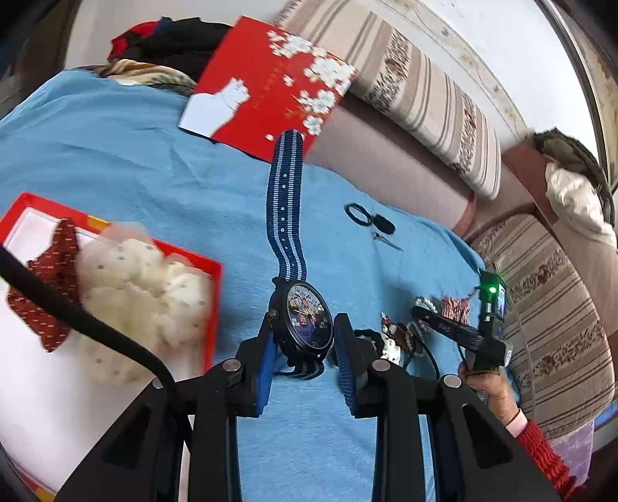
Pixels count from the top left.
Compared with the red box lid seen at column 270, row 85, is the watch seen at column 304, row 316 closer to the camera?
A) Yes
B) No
A
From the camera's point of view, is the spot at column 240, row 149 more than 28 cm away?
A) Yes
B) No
A
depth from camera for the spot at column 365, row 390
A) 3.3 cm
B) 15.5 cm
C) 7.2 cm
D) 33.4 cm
C
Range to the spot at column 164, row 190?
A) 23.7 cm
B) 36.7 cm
A
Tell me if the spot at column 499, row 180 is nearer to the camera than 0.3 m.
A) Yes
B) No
B
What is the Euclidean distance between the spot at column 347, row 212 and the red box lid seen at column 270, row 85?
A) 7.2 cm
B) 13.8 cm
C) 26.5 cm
C
